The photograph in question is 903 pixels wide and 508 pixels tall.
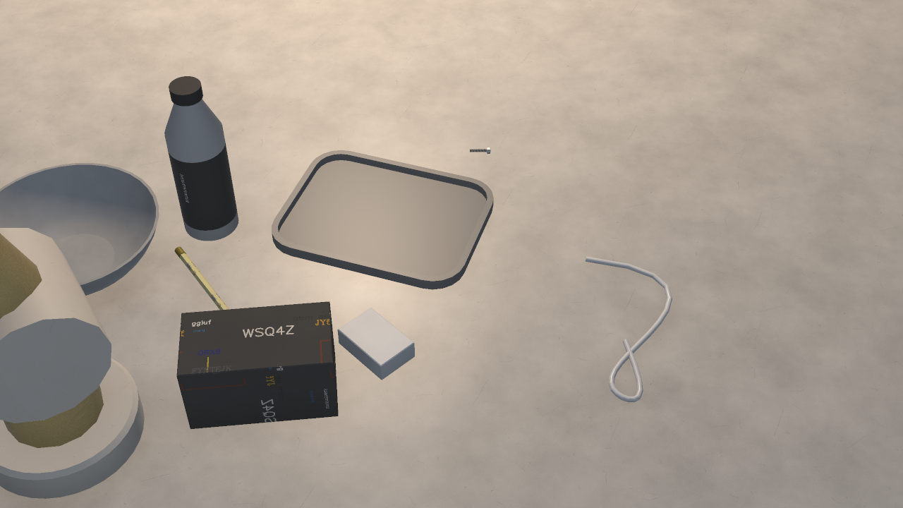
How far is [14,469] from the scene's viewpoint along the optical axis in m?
0.912

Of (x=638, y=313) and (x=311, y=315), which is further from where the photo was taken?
(x=638, y=313)

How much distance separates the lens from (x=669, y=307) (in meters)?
1.088

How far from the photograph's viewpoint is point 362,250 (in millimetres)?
1142

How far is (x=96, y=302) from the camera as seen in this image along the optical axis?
3.584 feet

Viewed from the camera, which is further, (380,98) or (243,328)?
(380,98)

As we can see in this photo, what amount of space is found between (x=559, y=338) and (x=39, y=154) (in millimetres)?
625

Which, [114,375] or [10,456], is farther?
[114,375]

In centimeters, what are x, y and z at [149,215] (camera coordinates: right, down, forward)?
(-30.4, -3.9, 112.5)

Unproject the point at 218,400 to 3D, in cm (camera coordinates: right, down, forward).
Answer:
(-20.0, 12.6, 96.1)

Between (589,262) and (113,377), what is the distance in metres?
0.474

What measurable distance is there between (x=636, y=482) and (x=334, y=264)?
1.234 ft

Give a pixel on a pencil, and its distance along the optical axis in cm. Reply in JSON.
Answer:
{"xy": [200, 279], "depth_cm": 110.6}

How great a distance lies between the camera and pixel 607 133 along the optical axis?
1.286m

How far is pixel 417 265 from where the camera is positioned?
1127 mm

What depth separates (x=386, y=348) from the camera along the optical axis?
1025 millimetres

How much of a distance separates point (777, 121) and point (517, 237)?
1.209 ft

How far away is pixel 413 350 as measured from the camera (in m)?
1.036
